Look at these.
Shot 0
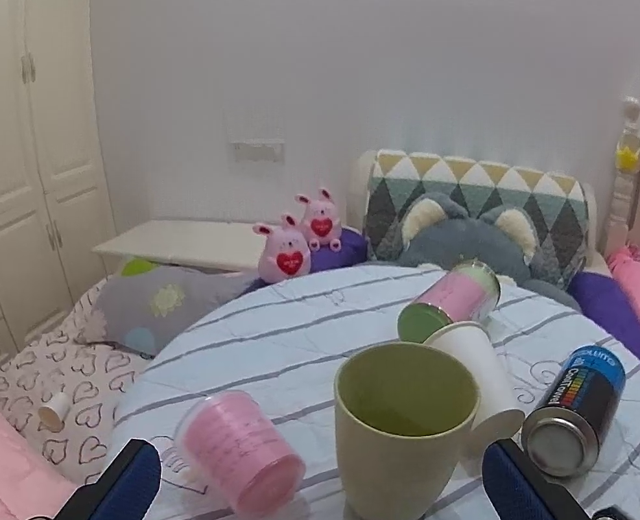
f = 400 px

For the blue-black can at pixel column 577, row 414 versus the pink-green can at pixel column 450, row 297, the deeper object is the pink-green can.
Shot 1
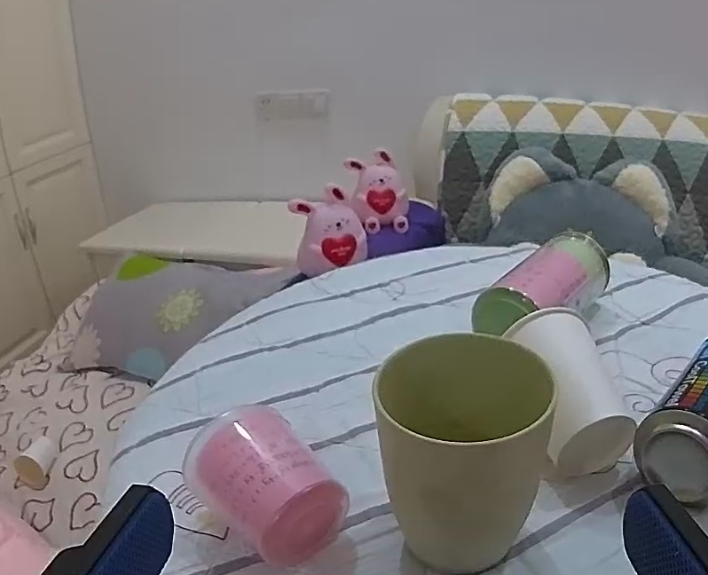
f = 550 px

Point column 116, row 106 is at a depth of 6 ft.
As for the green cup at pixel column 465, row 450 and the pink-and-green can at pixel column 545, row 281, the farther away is the pink-and-green can.
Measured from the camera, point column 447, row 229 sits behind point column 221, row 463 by 3 ft.
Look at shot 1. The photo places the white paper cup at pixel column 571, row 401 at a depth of 1 ft.
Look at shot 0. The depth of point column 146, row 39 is 5 ft.
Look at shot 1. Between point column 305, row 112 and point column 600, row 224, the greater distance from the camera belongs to point column 305, row 112.
